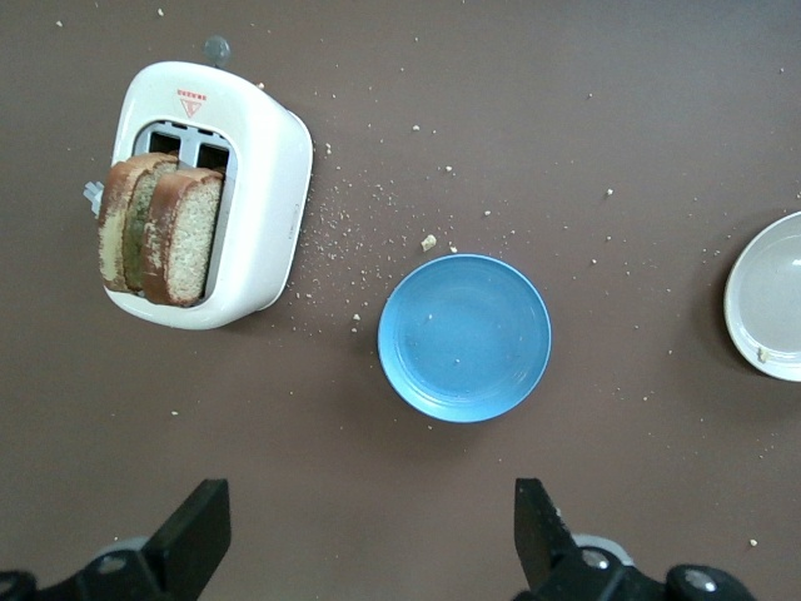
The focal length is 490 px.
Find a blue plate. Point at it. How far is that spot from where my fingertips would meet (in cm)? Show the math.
Where the fingertips would meet: pixel (374, 489), depth ≈ 16.4 cm
Blue plate: pixel (466, 324), depth ≈ 56.8 cm
Forward = object depth − fingertip depth = 56.8 − 16.4 = 40.4 cm
Right of the fingertips ≈ 8.2 cm
Down from the fingertips ≈ -4.0 cm
Distance = √(forward² + right² + down²) = √(40.4² + 8.2² + (-4.0)²) = 41.4 cm
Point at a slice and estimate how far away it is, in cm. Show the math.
Pixel: (182, 215)
Edge pixels: (166, 304), (189, 169)
Span in the image = √((189 − 166)² + (304 − 169)²) = 137 px
Actual span ≈ 10.1 cm
Distance from the camera = focal length × actual span / span in the image = 490 × 10.1 / 137 = 36.1 cm
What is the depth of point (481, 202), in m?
0.550
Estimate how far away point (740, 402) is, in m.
0.582
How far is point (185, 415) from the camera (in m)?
0.602
